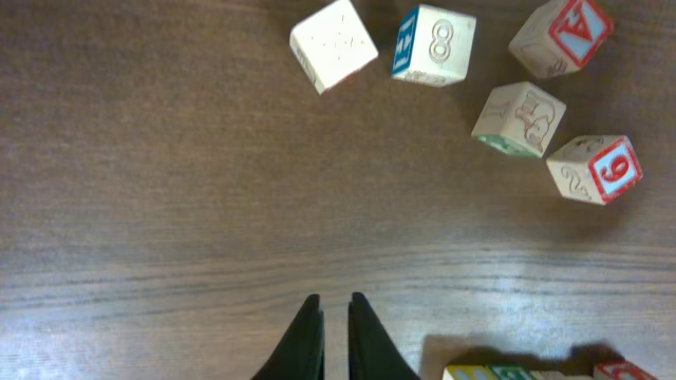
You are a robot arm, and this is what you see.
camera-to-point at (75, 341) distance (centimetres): 18.8
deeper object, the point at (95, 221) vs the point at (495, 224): point at (495, 224)
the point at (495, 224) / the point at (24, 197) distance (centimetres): 26.8
